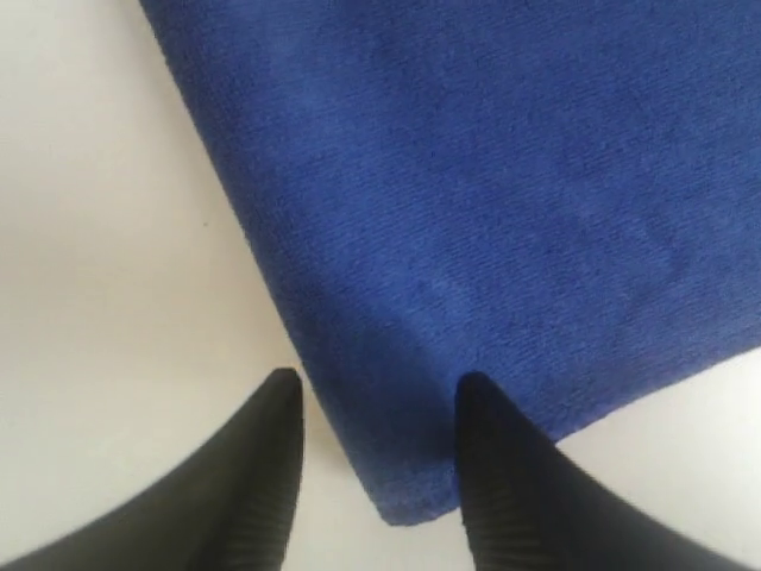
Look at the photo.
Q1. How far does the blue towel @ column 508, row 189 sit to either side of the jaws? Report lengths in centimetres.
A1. right by 2.9cm

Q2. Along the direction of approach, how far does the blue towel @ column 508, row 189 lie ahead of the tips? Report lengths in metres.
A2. 0.026m

